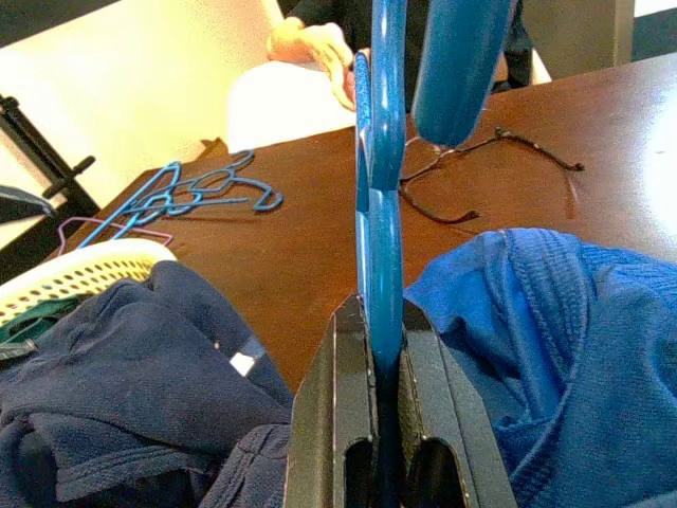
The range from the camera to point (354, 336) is 3 inches.
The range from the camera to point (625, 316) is 6 inches.
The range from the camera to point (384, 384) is 3 inches.
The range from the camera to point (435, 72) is 3 inches.
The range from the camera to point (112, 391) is 8 inches.
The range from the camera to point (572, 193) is 14 inches.
